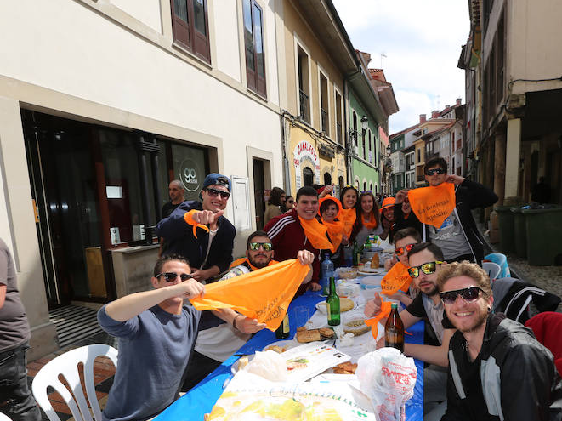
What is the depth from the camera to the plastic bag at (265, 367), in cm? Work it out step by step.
Edges: (244, 367), (287, 367)
Real size across the line of sight ≈ 21.7 cm
Apparent size = 287 − 244 = 43 px
Focal length ≈ 360 px
Depth = focal length × real size ÷ apparent size = 360 × 21.7 ÷ 43 = 181.7 cm
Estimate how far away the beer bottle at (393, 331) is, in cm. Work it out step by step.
Edges: (395, 304), (394, 348)
Real size across the line of sight ≈ 29.4 cm
Apparent size = √((395 − 394)² + (348 − 304)²) = 44 px
Depth = focal length × real size ÷ apparent size = 360 × 29.4 ÷ 44 = 240.5 cm
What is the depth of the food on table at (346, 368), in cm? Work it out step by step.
Edges: (332, 368), (356, 368)
Real size across the line of sight ≈ 13.3 cm
Apparent size = 356 − 332 = 24 px
Depth = focal length × real size ÷ apparent size = 360 × 13.3 ÷ 24 = 199.5 cm
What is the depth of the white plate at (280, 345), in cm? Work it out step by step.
Edges: (263, 348), (298, 344)
Real size across the line of sight ≈ 24.8 cm
Apparent size = √((298 − 263)² + (348 − 344)²) = 35 px
Depth = focal length × real size ÷ apparent size = 360 × 24.8 ÷ 35 = 255.1 cm
